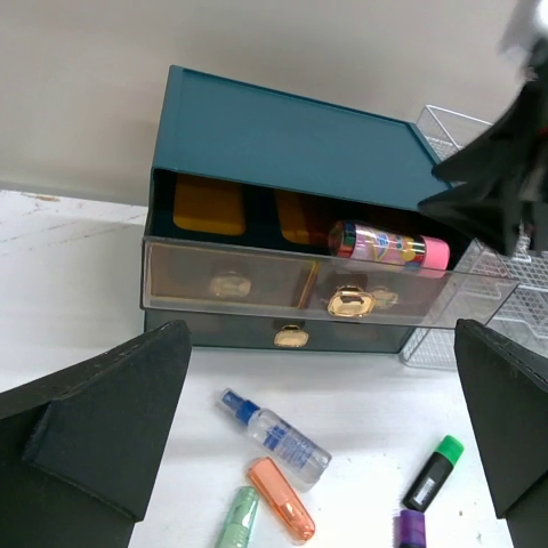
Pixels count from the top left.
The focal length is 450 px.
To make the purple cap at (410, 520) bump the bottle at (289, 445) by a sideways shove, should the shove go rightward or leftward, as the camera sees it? leftward
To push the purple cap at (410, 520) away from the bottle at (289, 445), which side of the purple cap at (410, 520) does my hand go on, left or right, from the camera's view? left
